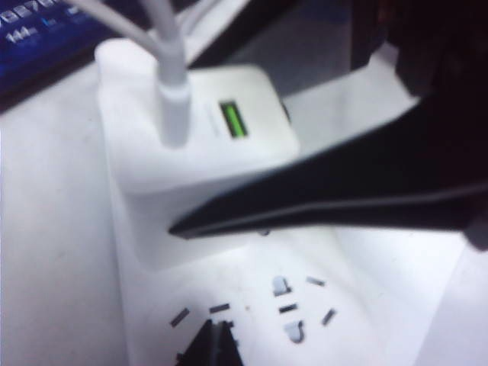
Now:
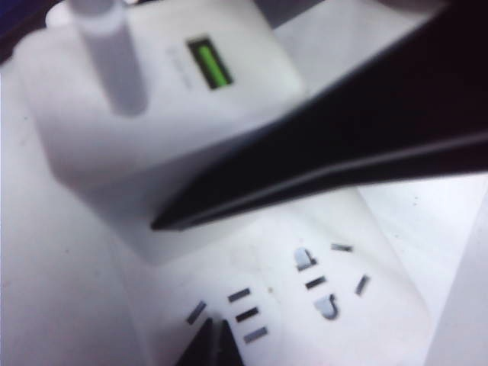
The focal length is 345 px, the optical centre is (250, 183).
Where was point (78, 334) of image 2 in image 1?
[115, 310]
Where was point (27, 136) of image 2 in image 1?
[89, 140]
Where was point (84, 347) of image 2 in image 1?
[118, 322]
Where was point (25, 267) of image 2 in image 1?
[76, 248]
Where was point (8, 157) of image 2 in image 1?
[71, 155]
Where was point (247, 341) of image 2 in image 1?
hidden
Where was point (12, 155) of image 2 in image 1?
[75, 153]
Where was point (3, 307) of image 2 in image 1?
[52, 279]
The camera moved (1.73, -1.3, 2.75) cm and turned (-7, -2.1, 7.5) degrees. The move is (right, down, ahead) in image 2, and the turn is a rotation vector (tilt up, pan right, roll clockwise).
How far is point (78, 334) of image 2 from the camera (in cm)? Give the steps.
Match in image 1: (115, 310)
Lens distortion: small
Without the rotation = (115, 310) rotated by (7, 2.1, -7.5) degrees = (148, 277)
Shift in x = 148 - 78 = 70 px
Pixels from centre = 148 - 250 = -102 px
Depth = (focal length * move right - pixels from centre * move ahead) / shift = (345 * 1.73 - (-102) * 2.75) / 70 = (596.85 - (-280.5)) / 70 = 877.35 / 70 = 12.5 cm
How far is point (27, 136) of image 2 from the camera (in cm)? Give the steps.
Match in image 1: (89, 140)
Lens distortion: small
Without the rotation = (89, 140) rotated by (7, 2.1, -7.5) degrees = (94, 118)
Shift in x = 94 - 27 = 67 px
Pixels from centre = 94 - 250 = -156 px
Depth = (focal length * move right - pixels from centre * move ahead) / shift = (345 * 1.73 - (-156) * 2.75) / 67 = (596.85 - (-429)) / 67 = 1025.85 / 67 = 15.3 cm
